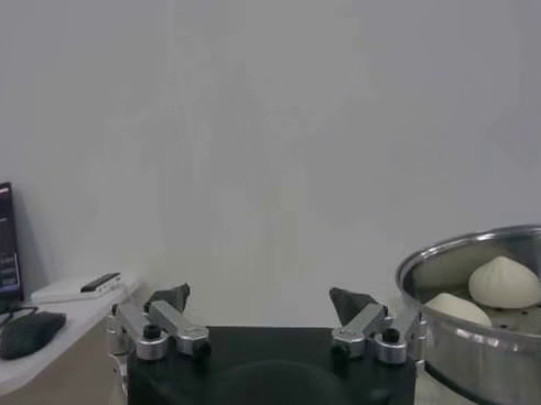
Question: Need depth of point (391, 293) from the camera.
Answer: 68.6 cm or so.

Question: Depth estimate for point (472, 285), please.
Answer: It's about 46.9 cm away.

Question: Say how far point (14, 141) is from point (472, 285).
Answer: Approximately 88.2 cm.

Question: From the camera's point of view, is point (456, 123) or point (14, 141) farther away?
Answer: Farther: point (14, 141)

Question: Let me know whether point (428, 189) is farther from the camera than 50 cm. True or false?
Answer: true

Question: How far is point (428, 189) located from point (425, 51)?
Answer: approx 23.4 cm

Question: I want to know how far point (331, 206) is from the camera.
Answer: 67.7 cm, roughly.

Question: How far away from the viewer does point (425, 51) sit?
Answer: Depth: 62.3 cm.

